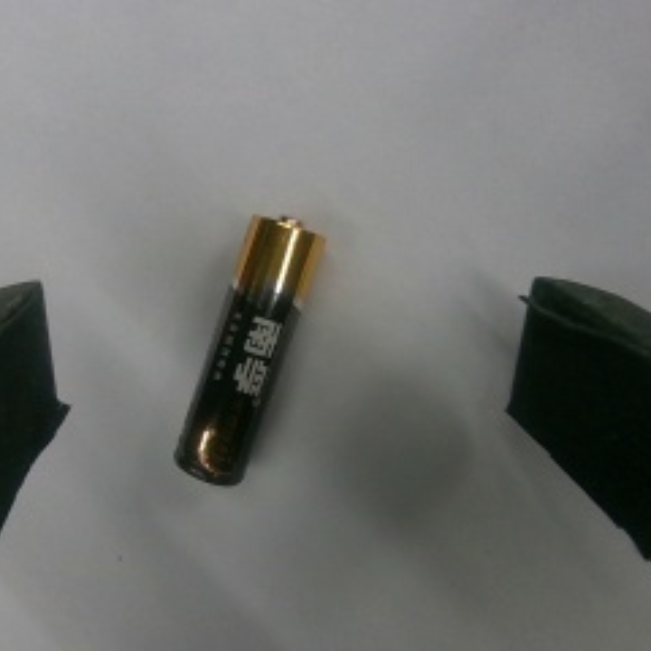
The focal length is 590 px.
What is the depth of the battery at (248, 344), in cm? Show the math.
Actual size ≈ 4.9 cm
Opposite edges: (202, 477), (292, 221)
Apparent size = √((292 − 202)² + (477 − 221)²) = 271 px
Depth = focal length × actual size ÷ apparent size = 590 × 4.9 ÷ 271 = 10.7 cm
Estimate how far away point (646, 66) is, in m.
0.101
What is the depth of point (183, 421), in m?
0.123
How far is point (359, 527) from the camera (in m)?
0.116
